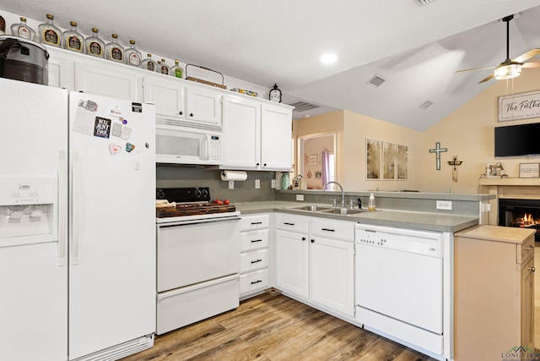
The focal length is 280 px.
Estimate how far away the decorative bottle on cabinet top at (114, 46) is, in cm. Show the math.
Opposite edges: (115, 33), (114, 61)
True span ~ 24.0 cm
Span in the image = sqrt((115 - 114)**2 + (61 - 33)**2) = 28 px
Distance from the camera = focal length * true span / span in the image = 280 * 24.0 / 28 = 240.0 cm
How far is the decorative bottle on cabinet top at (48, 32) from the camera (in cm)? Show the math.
Opposite edges: (49, 13), (50, 45)
True span ~ 23.9 cm
Span in the image = sqrt((50 - 49)**2 + (45 - 13)**2) = 32 px
Distance from the camera = focal length * true span / span in the image = 280 * 23.9 / 32 = 209.1 cm
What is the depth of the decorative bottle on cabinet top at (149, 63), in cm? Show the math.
Opposite edges: (150, 53), (150, 71)
True span ~ 16.3 cm
Span in the image = 71 - 53 = 18 px
Distance from the camera = focal length * true span / span in the image = 280 * 16.3 / 18 = 253.6 cm
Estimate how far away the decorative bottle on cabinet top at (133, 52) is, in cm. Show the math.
Opposite edges: (133, 39), (133, 65)
True span ~ 23.1 cm
Span in the image = 65 - 39 = 26 px
Distance from the camera = focal length * true span / span in the image = 280 * 23.1 / 26 = 248.8 cm
